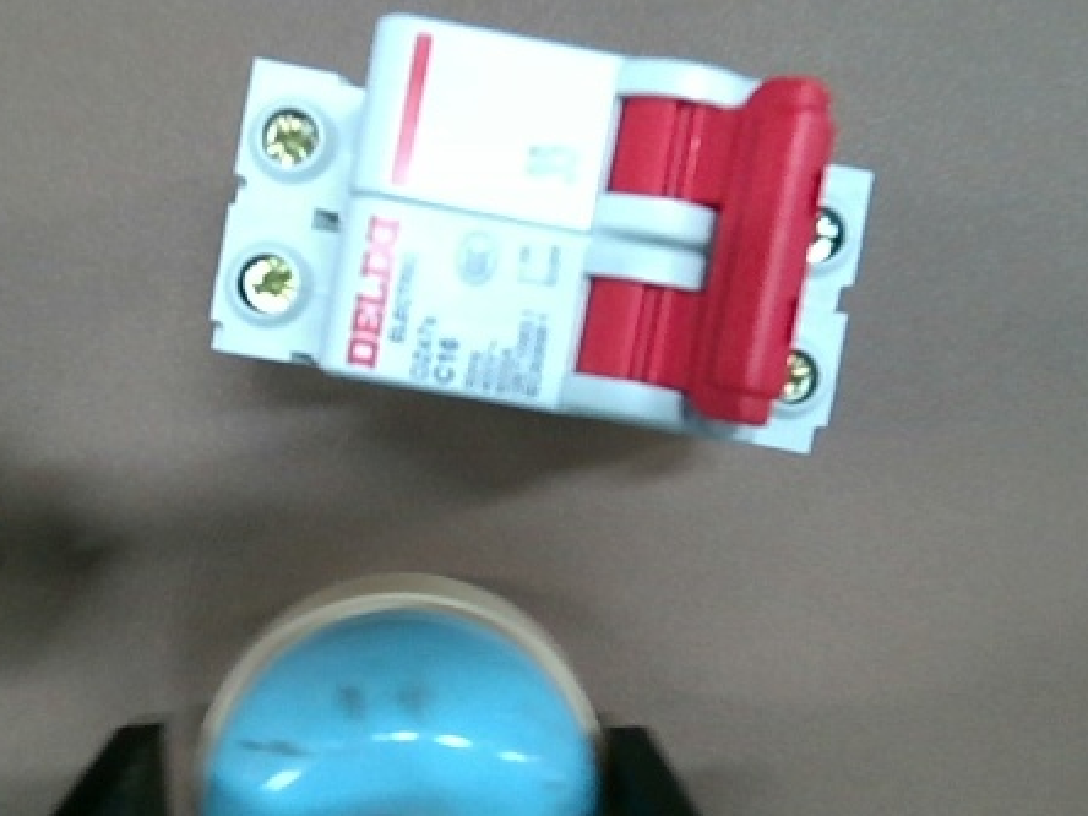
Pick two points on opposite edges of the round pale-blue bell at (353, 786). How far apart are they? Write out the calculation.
True size ~ 5.5 cm
Edges: (199, 786), (599, 786)
Size in the image = 599 - 199 = 400 px
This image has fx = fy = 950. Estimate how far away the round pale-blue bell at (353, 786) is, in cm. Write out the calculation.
Distance from the camera = focal length * true size / size in the image = 950 * 5.5 / 400 = 13.1 cm
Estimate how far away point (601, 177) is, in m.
0.090
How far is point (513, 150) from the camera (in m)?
0.089
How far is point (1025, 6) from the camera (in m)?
0.155
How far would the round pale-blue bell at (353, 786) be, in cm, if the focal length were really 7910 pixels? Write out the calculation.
Distance from the camera = focal length * true size / size in the image = 7910 * 5.5 / 400 = 108.8 cm
